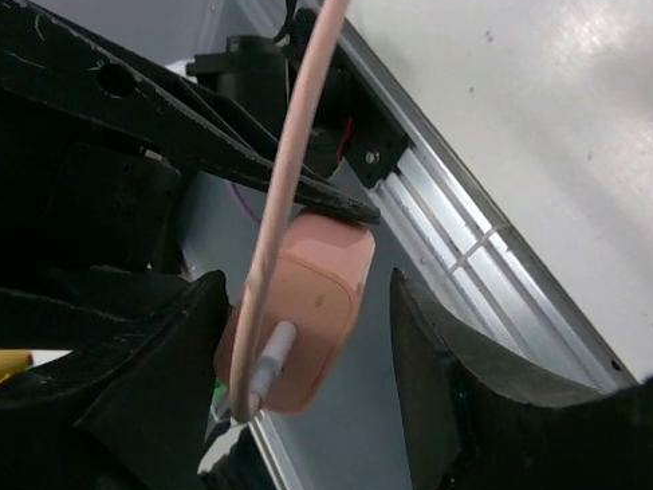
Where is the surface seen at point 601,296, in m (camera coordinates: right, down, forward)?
(0.181, 0.033, 0.348)

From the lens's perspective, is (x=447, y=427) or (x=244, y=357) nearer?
(x=447, y=427)

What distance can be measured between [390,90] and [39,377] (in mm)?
426

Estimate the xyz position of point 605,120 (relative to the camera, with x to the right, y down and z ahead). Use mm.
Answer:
(173, -77, 321)

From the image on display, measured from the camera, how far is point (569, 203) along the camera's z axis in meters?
0.351

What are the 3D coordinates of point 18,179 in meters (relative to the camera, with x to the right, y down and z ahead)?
(-0.087, -0.018, 0.146)

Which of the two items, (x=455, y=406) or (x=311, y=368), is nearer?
(x=455, y=406)

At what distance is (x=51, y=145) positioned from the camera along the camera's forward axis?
149 mm

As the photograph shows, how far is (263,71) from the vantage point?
1.351 feet

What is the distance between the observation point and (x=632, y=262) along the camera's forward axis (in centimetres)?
32.7

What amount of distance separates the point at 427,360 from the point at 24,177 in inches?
4.88

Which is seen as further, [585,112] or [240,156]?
[585,112]

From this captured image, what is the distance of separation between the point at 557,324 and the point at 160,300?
0.305m

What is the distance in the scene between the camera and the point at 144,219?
19.0cm

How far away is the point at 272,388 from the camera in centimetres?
13.4

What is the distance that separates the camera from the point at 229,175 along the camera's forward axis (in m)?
0.142

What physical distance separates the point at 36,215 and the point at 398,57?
36.1 centimetres

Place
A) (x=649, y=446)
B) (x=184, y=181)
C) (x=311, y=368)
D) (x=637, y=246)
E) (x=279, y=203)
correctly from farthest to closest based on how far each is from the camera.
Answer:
(x=184, y=181), (x=637, y=246), (x=311, y=368), (x=279, y=203), (x=649, y=446)

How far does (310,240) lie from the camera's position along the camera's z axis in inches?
5.14

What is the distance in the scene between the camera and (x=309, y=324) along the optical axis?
127mm

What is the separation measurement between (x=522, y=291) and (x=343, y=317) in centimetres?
30.6

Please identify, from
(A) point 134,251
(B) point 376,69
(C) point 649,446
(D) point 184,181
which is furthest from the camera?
(D) point 184,181

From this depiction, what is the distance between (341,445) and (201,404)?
1.845 feet
